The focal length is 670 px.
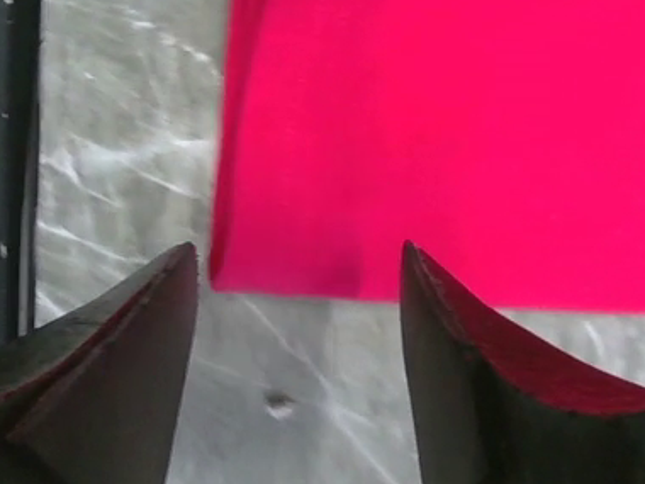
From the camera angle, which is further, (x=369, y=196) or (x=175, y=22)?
(x=369, y=196)

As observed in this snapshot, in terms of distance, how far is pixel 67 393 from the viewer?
77mm

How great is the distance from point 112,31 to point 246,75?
0.116ft

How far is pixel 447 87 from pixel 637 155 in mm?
63

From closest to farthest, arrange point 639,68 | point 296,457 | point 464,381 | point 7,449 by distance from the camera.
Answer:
1. point 7,449
2. point 464,381
3. point 639,68
4. point 296,457

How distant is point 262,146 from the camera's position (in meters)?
0.179

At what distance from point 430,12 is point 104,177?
97 mm

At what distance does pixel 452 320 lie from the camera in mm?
102

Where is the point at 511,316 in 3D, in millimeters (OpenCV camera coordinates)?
(59, 23, 211)

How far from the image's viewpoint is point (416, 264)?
0.441ft

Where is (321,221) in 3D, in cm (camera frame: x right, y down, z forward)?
(0.0, -0.6, 18.9)

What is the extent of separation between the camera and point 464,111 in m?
0.183

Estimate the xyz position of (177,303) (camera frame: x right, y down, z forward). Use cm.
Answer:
(-2.8, 1.2, 13.1)

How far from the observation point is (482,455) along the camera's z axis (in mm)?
75

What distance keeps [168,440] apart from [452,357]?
6.1cm

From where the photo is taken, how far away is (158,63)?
169mm

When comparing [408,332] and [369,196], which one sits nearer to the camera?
[408,332]

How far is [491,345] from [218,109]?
10.9 centimetres

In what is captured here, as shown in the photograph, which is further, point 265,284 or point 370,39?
point 265,284

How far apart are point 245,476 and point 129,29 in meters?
0.141

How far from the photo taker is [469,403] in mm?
80

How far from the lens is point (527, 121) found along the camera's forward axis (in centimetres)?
18.7

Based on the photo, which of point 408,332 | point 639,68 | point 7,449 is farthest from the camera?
point 639,68
